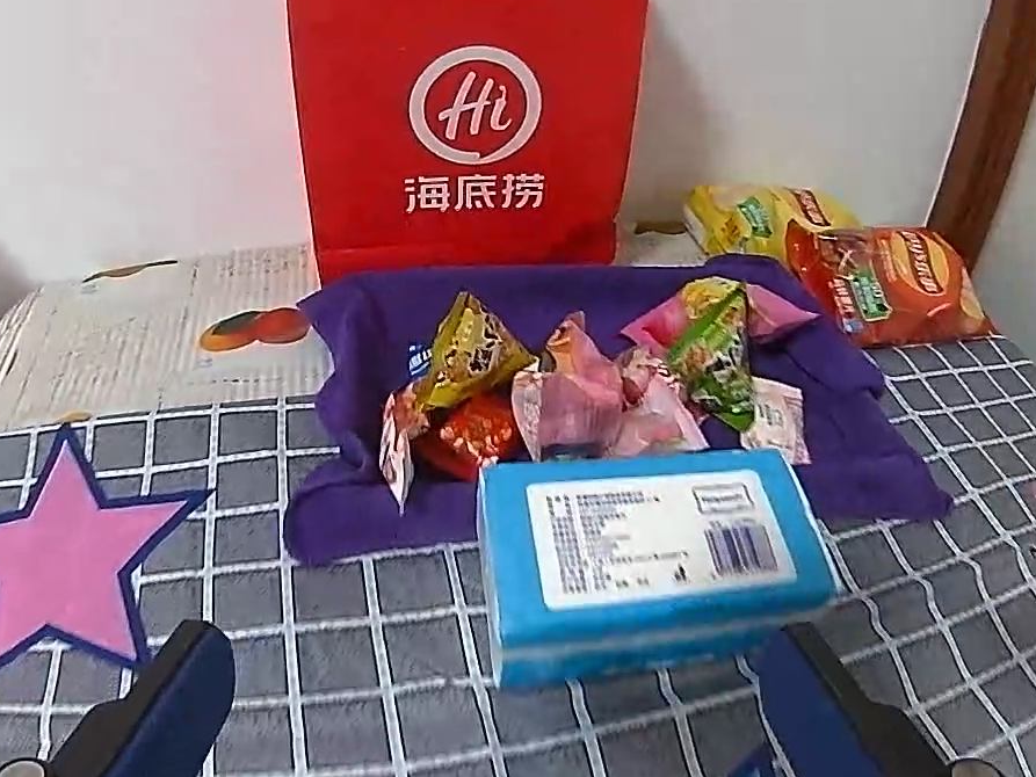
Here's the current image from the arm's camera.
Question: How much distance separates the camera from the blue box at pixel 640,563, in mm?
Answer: 293 mm

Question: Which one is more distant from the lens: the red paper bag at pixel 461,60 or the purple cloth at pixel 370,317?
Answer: The purple cloth

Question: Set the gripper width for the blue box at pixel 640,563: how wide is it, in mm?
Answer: 97 mm

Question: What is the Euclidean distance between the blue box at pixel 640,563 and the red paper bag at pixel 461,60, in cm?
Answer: 31.1 cm

